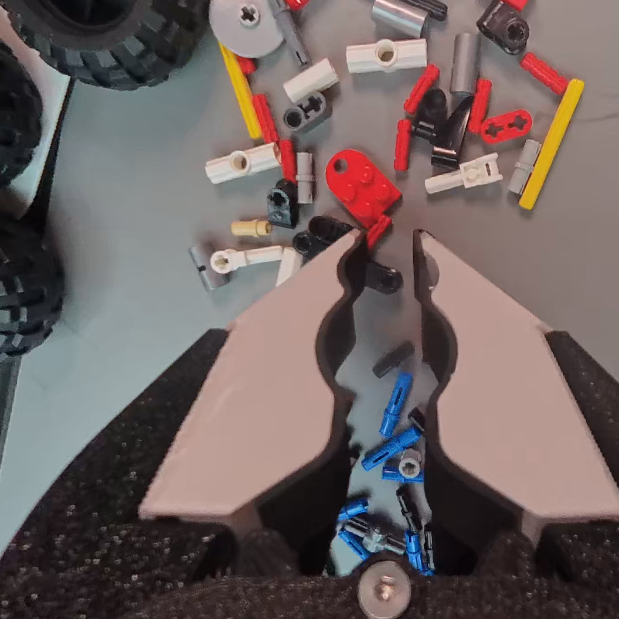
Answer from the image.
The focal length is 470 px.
Given the point at <438, 435> and the point at <460, 106>, the farther one from the lens is the point at <460, 106>.
In camera coordinates, the small black connector seen at <383, 276> has a depth of fifteen centimetres.
As for the point at <108, 615> and the point at <356, 173>, the farther away is the point at <356, 173>.
Relative to the camera, the point at <159, 318> is deeper than the point at <508, 70> by six centimetres.
Seen from the camera, the red rounded plate seen at <361, 191> lies at a depth of fifteen centimetres.
Looking through the camera, the point at <317, 59> is about fifteen centimetres away.
